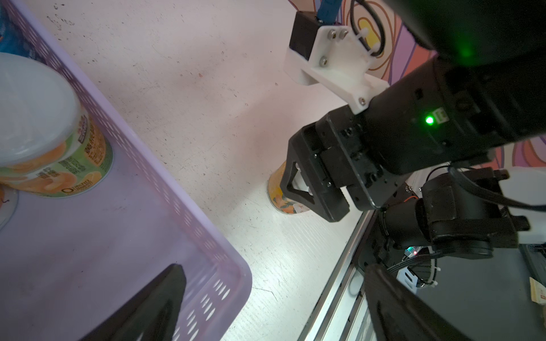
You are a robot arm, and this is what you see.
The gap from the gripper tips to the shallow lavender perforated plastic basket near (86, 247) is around 188 millimetres.
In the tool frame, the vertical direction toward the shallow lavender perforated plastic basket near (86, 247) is down.
